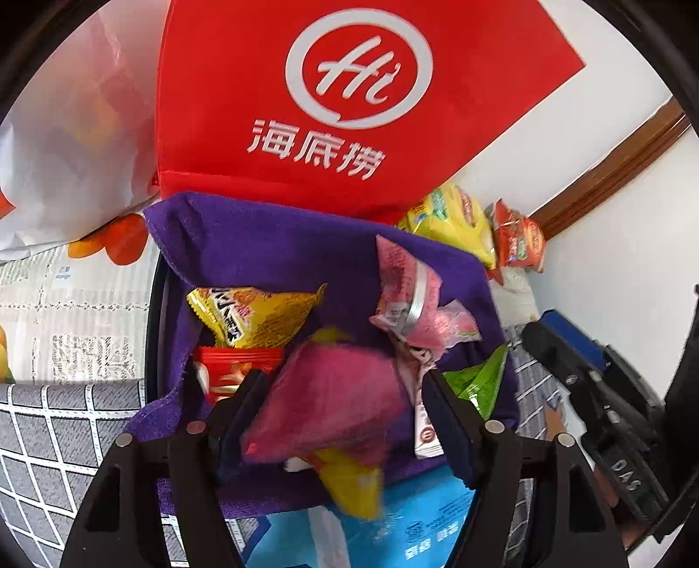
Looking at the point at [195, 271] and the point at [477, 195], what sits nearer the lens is the point at [195, 271].
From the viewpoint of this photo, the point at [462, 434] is 7 cm away.
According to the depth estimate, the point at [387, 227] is 24 cm from the camera.
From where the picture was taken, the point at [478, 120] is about 14 cm away.
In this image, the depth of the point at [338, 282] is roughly 23 cm.
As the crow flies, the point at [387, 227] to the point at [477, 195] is 29 cm.
